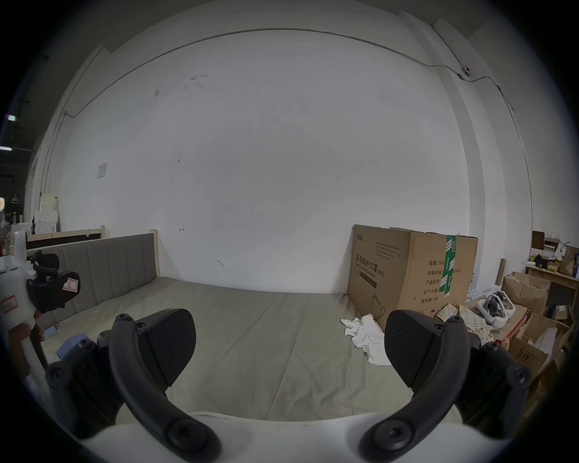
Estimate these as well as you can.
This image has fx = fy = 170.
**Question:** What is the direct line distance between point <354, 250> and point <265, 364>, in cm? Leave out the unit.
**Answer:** 88.2

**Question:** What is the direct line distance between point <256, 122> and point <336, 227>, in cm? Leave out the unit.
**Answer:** 95.9

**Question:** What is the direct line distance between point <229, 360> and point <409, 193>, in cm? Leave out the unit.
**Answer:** 152.4

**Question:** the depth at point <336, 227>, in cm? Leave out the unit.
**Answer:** 114.3

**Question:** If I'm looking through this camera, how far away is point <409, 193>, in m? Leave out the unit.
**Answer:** 1.113

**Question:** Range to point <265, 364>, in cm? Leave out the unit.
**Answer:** 47.4

